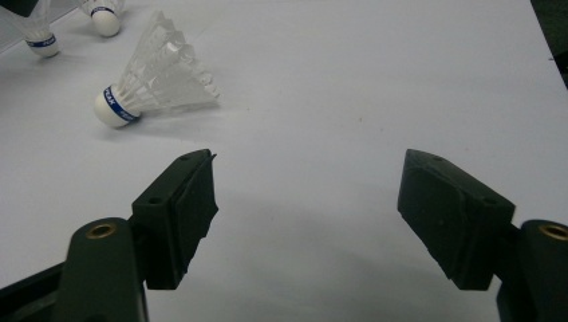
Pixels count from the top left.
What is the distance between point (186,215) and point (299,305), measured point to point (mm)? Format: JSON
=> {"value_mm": 63}
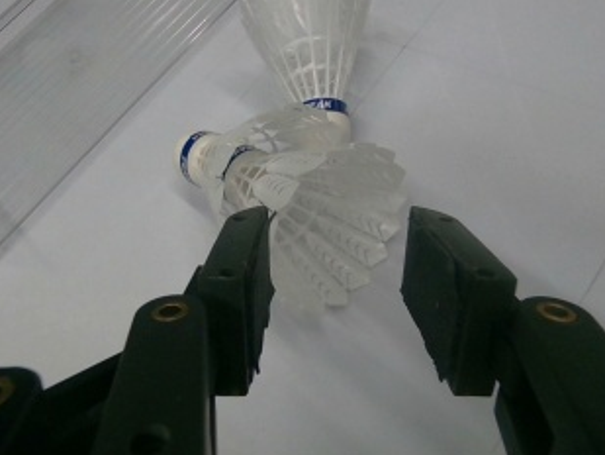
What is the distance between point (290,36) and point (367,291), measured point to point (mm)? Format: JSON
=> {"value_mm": 110}
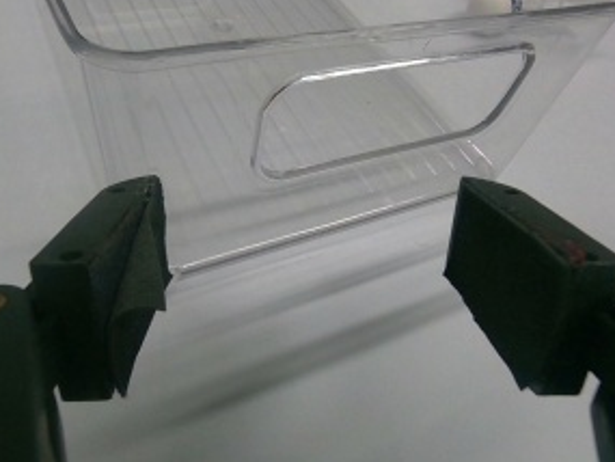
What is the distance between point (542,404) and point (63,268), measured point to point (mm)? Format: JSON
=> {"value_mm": 142}
